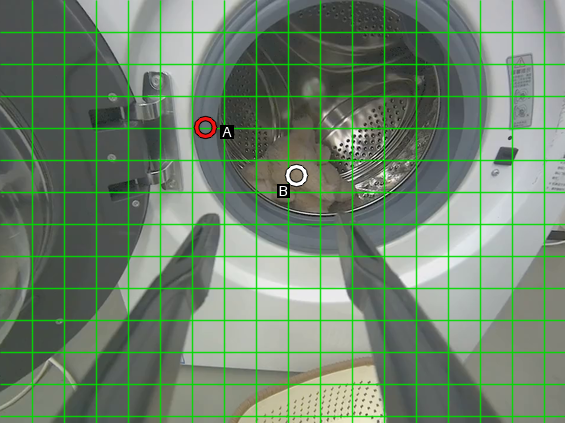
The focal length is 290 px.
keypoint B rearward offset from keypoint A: 9.5 inches
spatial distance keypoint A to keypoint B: 10.6 inches
